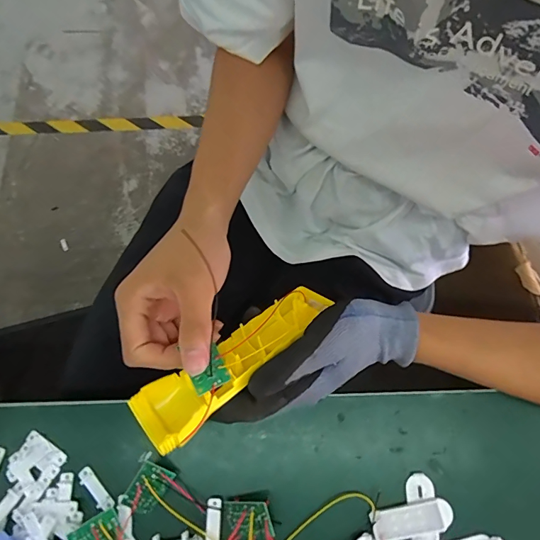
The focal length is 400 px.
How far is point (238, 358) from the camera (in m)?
0.279
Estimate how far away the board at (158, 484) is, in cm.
30.1
